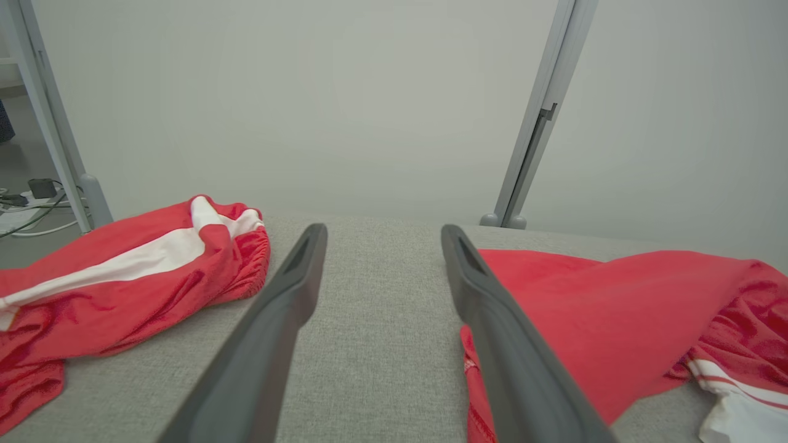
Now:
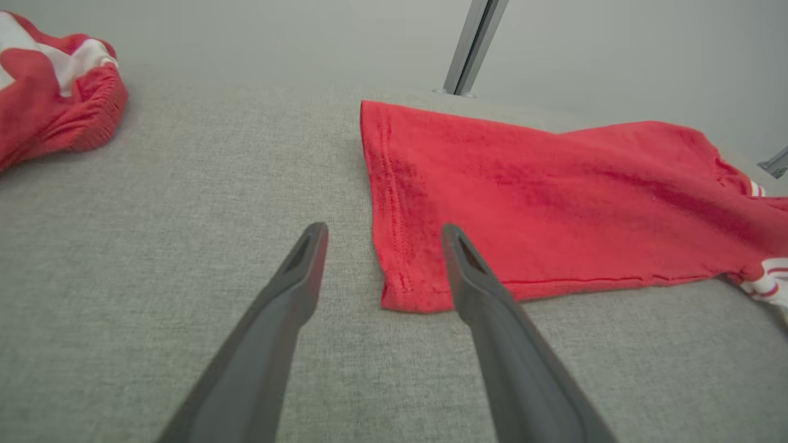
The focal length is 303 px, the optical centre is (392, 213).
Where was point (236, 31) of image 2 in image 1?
[320, 175]
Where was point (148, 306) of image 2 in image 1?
out of view
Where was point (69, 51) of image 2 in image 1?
[233, 217]
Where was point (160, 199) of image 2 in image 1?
[307, 343]
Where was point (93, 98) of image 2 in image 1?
[256, 258]
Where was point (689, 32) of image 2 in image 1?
[719, 153]
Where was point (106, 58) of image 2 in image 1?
[258, 222]
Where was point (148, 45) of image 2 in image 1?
[250, 186]
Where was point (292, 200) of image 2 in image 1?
[408, 345]
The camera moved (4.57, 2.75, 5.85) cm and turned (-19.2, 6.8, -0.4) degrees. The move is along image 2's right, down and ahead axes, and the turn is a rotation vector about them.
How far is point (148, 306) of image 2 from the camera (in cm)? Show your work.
Match in image 1: out of view, so can't triangulate
Depth ≈ 13.6 cm
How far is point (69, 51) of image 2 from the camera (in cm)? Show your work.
Match in image 1: (233, 217)
Lens distortion: too large to triangulate
Depth ≈ 21.3 cm
